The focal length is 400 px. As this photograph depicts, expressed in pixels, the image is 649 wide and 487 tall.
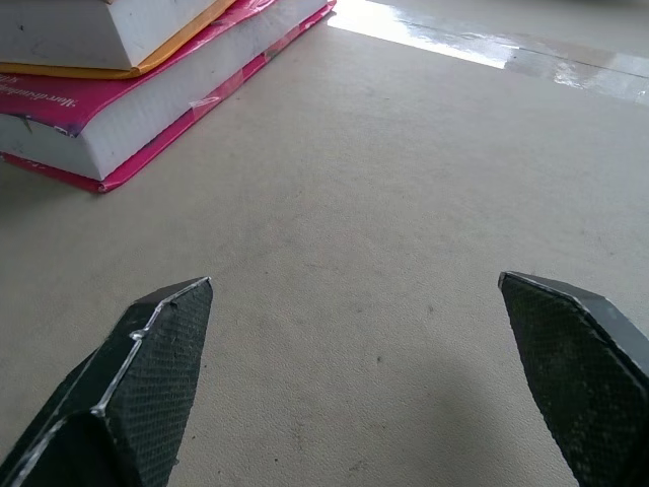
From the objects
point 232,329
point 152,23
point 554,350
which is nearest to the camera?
point 554,350

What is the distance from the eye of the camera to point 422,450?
0.091 meters

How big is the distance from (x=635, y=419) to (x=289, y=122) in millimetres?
169

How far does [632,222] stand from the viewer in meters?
0.141

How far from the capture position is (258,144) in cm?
17.8

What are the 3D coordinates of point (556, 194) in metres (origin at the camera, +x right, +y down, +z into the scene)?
(0.091, -0.019, 0.152)

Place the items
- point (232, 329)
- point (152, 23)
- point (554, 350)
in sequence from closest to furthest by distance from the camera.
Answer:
1. point (554, 350)
2. point (232, 329)
3. point (152, 23)

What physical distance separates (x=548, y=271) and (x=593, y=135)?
3.66 inches

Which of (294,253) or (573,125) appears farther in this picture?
(573,125)

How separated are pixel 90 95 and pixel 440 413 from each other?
16.2cm

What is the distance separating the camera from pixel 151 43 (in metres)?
0.160

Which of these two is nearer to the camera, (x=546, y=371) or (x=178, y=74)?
(x=546, y=371)

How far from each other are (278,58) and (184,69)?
79mm

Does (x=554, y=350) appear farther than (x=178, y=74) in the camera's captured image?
No

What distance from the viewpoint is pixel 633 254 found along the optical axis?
0.131 meters

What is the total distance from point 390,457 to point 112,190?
14.1cm

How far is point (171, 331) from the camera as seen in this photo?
79 mm

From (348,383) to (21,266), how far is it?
11.4cm

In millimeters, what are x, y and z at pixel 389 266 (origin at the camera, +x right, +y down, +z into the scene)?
(23, 7, 130)

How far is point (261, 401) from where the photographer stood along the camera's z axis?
0.099 meters

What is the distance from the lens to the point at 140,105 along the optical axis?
165mm

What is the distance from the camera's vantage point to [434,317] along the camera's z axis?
116 millimetres

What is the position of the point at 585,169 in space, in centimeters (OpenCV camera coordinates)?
(10.9, -3.0, 16.2)
